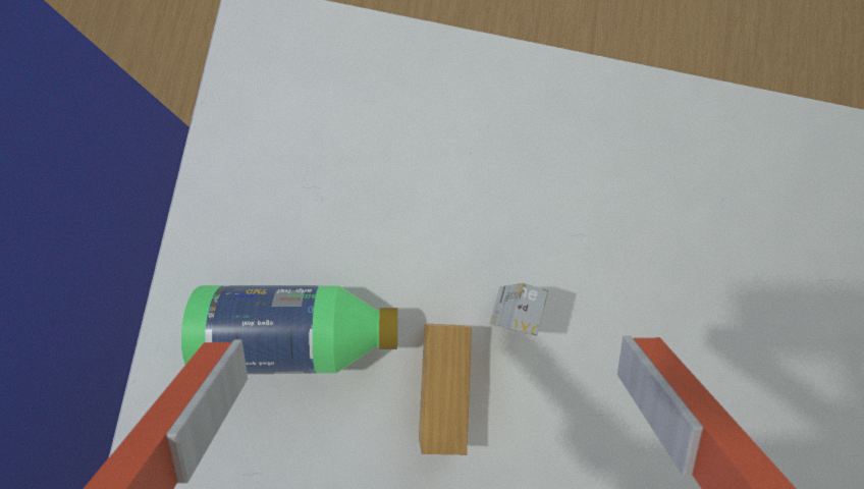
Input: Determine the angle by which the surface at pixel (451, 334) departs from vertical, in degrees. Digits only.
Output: 90
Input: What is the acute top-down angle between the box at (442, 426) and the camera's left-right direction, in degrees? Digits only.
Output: 87
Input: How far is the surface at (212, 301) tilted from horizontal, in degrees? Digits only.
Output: 40
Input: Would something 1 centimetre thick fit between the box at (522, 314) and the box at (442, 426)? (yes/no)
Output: yes
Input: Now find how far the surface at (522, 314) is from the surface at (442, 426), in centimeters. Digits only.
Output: 10
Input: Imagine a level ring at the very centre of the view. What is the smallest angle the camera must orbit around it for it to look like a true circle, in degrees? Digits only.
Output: 8
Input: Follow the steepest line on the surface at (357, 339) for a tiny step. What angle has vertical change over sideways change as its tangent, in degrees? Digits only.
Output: 38
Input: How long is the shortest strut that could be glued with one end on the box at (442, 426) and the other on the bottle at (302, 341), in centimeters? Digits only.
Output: 2
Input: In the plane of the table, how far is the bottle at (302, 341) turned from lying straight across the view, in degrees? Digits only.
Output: 0
